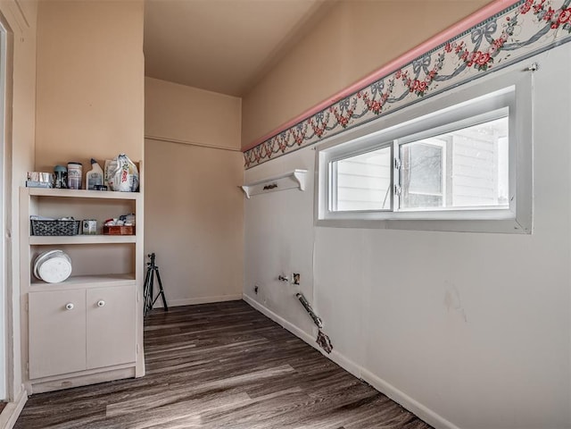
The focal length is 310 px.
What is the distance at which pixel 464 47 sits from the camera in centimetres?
152

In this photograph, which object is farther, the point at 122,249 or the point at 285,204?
the point at 285,204

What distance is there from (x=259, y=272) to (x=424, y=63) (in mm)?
2750

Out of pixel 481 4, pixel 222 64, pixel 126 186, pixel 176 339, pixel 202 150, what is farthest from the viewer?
pixel 202 150

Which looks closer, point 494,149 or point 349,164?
point 494,149

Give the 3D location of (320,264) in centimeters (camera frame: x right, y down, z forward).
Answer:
(29, 41, 257)

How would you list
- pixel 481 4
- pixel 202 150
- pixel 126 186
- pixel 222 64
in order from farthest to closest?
pixel 202 150, pixel 222 64, pixel 126 186, pixel 481 4

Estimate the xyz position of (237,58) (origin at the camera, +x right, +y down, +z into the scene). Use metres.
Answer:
(-0.50, -1.64, 3.27)

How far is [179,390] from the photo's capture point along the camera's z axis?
77.5 inches

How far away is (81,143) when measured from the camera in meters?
2.20

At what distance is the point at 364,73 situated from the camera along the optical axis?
6.93 feet

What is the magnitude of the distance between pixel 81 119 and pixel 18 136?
1.53ft

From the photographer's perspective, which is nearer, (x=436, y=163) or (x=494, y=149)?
(x=494, y=149)

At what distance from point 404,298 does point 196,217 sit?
2875mm

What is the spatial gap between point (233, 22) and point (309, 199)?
65.6 inches

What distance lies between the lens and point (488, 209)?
4.86 ft

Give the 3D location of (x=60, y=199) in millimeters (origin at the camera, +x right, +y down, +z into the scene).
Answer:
(-1597, -104, 2197)

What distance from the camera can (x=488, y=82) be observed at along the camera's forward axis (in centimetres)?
141

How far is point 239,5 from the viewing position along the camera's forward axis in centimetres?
248

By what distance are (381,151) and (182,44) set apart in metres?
2.22

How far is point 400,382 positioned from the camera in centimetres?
184

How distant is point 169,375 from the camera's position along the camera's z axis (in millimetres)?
2143

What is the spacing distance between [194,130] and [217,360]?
277 centimetres
